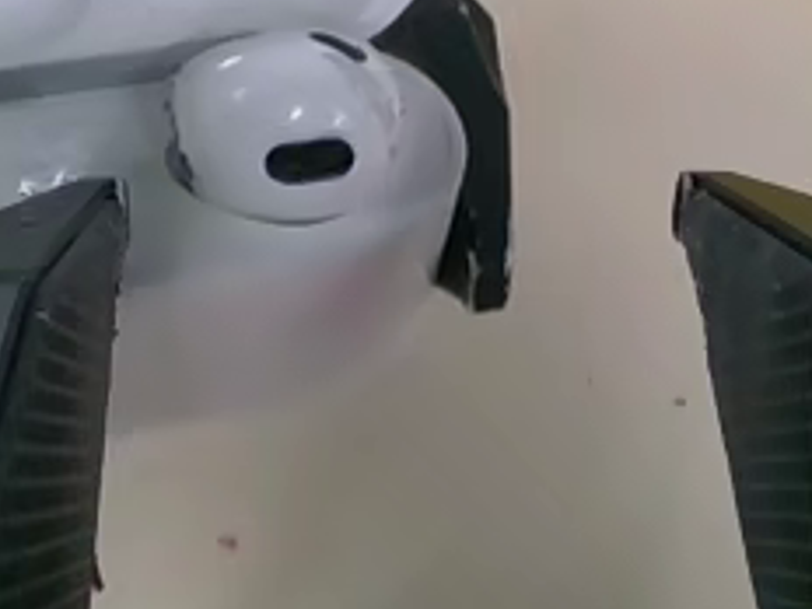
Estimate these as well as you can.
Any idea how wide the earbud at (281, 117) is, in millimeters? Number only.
18
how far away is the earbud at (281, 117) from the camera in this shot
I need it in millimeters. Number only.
105
